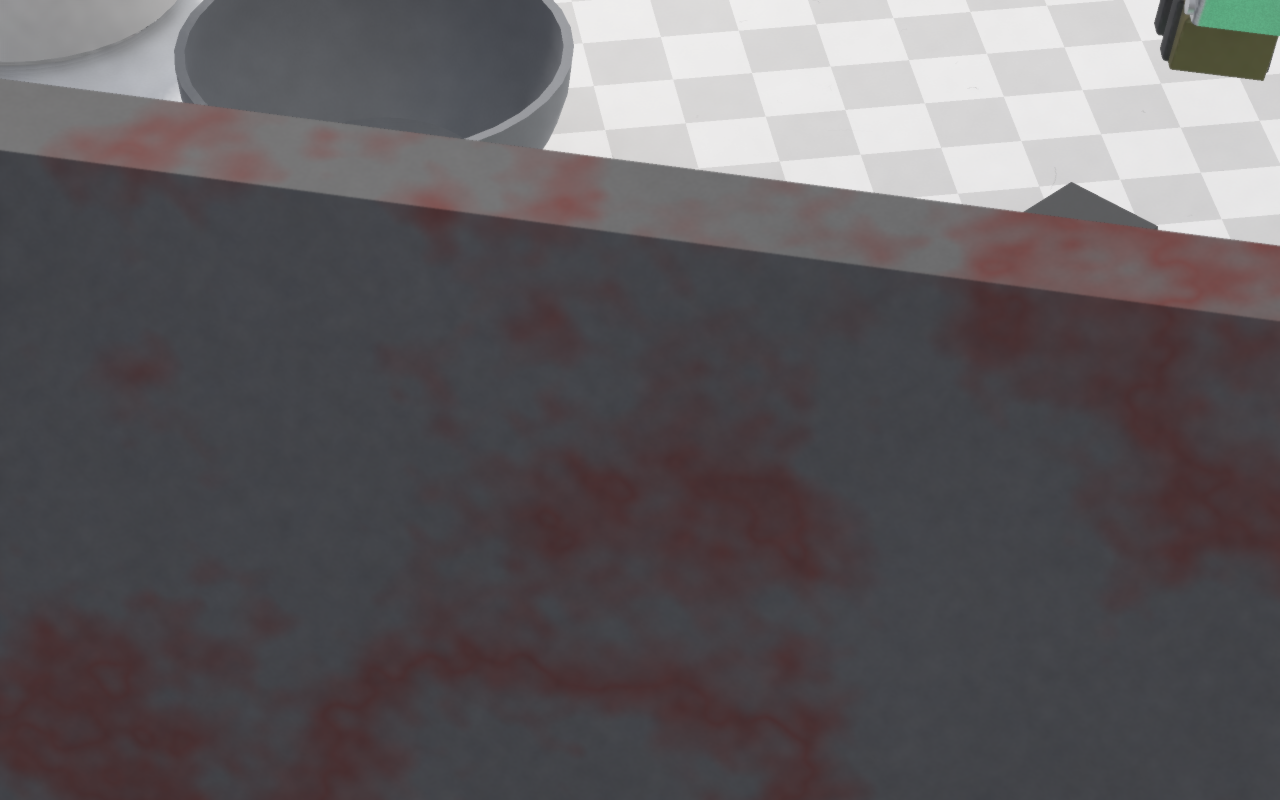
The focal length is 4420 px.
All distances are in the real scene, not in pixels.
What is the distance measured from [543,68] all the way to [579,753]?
0.56 metres

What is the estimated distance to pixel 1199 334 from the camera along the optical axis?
677 millimetres

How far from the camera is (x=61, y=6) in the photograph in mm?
1345

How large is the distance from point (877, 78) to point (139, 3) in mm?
228

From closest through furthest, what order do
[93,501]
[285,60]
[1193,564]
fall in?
1. [1193,564]
2. [93,501]
3. [285,60]

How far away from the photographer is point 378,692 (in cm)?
76.1

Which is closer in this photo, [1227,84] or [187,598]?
[187,598]

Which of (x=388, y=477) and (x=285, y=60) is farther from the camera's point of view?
(x=285, y=60)

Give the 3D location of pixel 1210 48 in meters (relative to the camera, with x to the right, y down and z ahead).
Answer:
(0.138, -0.085, 1.066)

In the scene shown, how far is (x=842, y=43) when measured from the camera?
4.478ft

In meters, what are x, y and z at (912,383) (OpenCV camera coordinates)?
(0.043, -0.003, 0.696)

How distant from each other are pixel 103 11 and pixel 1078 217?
12.51 inches

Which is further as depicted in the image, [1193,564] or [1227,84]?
[1227,84]

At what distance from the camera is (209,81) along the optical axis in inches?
50.81

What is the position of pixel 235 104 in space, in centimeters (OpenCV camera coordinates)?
(-11.9, -8.7, 130.1)

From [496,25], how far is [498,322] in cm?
61.2

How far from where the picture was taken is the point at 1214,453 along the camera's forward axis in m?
0.69

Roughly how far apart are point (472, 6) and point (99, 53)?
12.8 centimetres

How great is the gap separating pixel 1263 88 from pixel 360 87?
274 mm

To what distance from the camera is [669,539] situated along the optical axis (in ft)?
2.38

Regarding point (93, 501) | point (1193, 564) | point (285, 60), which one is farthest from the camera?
point (285, 60)

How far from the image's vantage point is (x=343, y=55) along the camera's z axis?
1.32 m

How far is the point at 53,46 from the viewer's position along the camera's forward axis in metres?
1.35
